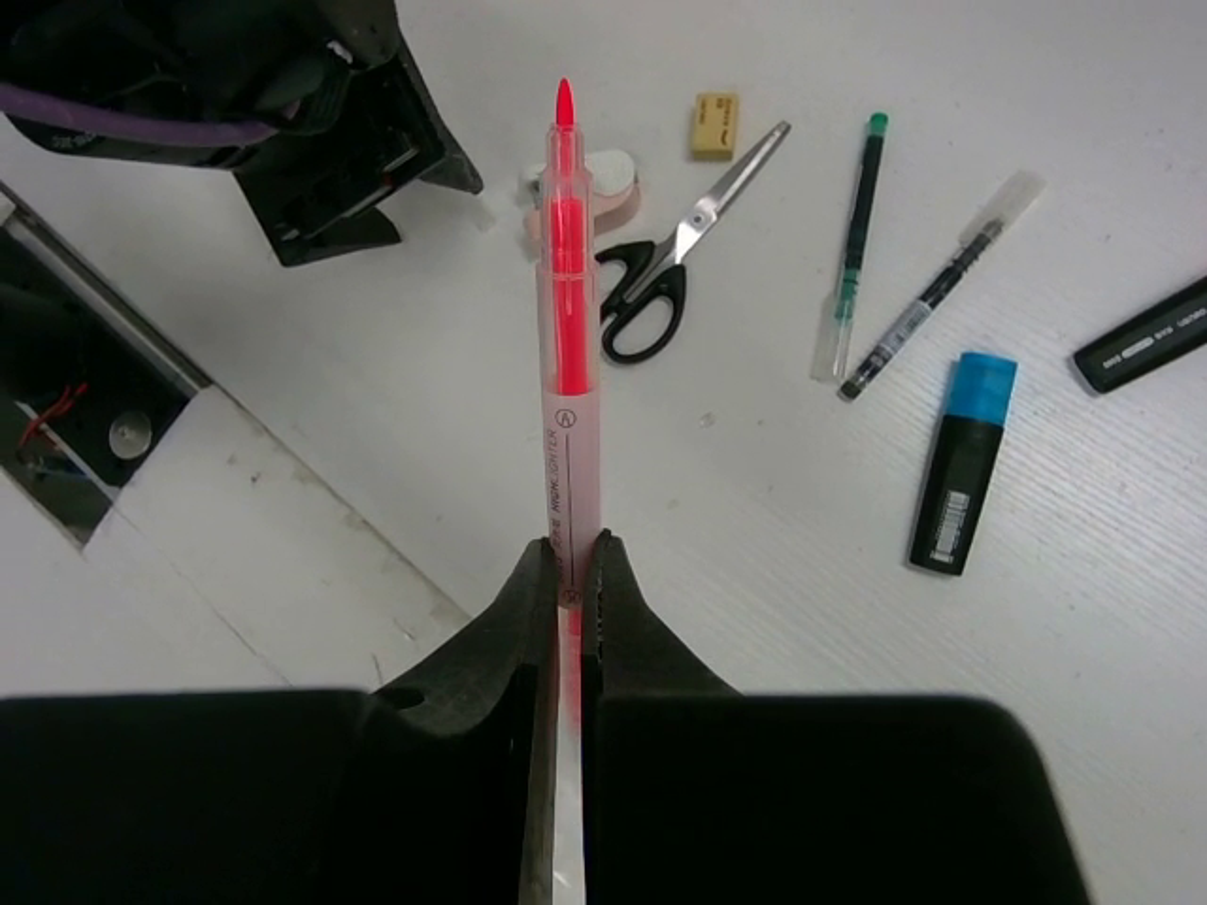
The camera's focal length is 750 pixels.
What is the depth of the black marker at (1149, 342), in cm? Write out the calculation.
True size: about 2.5 cm
Edges: (1135, 316), (1161, 364)
Size in the image = sqrt((1161 - 1135)^2 + (364 - 316)^2) = 55 px
Depth = focal length * true size / size in the image = 750 * 2.5 / 55 = 34.1 cm
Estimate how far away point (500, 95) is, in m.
0.434
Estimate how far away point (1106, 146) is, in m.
0.363
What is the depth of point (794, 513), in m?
0.369
